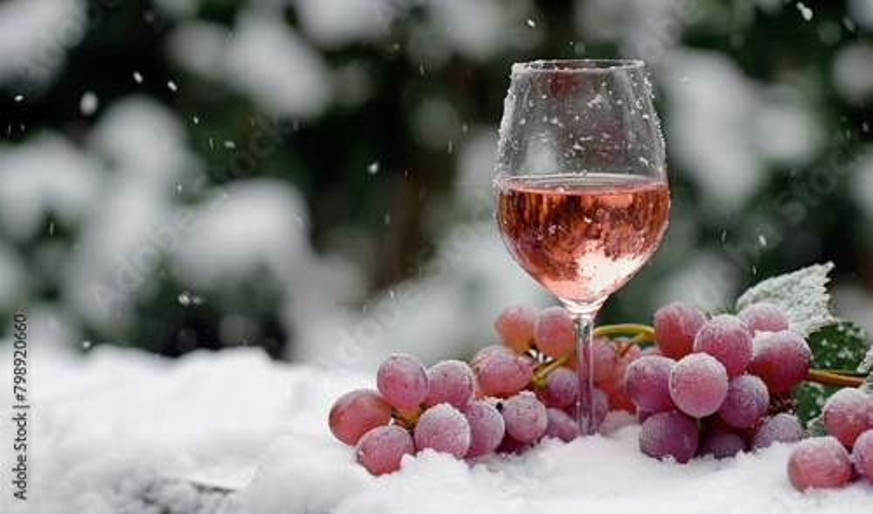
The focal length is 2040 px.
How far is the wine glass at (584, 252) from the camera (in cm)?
97.2
